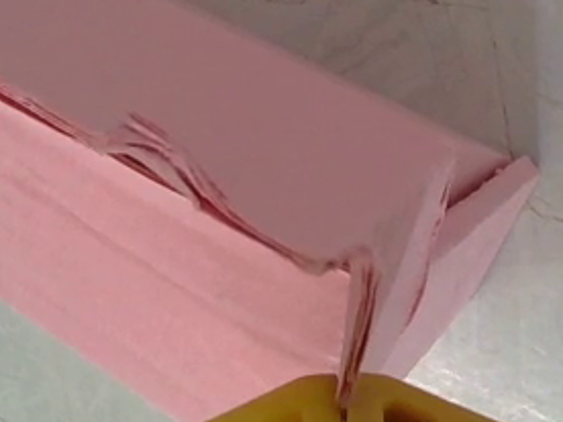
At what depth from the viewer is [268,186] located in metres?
0.094

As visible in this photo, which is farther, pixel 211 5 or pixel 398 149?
pixel 211 5

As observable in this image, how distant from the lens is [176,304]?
115mm

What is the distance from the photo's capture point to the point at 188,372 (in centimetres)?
11.8

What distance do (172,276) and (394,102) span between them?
0.111 m

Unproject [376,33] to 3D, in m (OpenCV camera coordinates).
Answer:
(0.025, -0.047, 0.206)

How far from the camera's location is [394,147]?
104mm

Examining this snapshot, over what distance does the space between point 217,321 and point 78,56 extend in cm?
4.1

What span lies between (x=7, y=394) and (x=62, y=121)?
0.213 metres

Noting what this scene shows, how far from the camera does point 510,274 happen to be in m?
0.204

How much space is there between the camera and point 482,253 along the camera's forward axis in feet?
0.582

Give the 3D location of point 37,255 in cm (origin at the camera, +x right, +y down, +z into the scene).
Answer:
(-3.7, 0.7, 12.8)

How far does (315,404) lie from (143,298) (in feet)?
0.136

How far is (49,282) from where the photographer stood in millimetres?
129

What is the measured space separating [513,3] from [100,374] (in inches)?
6.85

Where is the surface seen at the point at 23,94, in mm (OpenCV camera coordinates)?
(-33, -15, 104)

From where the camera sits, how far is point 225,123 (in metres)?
0.103

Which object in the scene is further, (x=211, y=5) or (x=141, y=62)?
(x=211, y=5)

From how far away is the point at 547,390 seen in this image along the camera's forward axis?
8.10 inches

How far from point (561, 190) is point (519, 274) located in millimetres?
24

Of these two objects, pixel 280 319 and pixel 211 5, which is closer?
pixel 280 319
